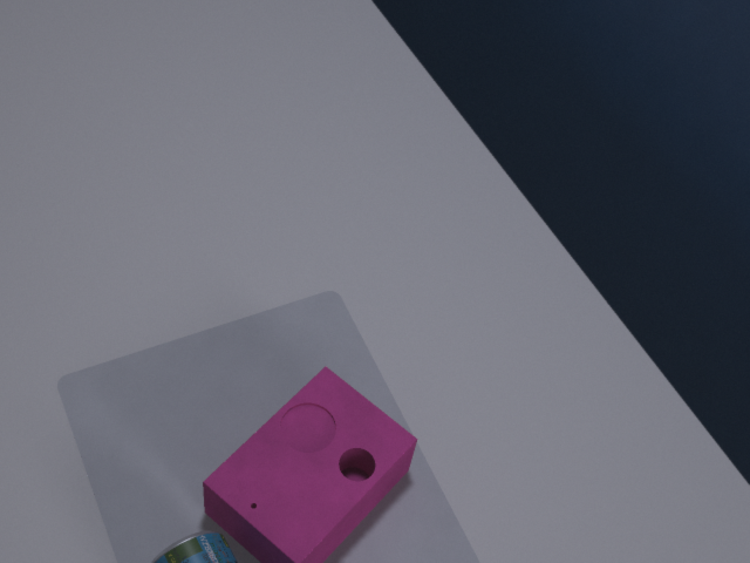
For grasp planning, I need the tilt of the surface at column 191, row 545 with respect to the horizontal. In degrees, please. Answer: 6
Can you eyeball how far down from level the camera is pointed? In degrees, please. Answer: 54
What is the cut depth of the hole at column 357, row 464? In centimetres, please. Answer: 3.6
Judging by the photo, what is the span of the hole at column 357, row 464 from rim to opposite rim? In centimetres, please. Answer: 3.0
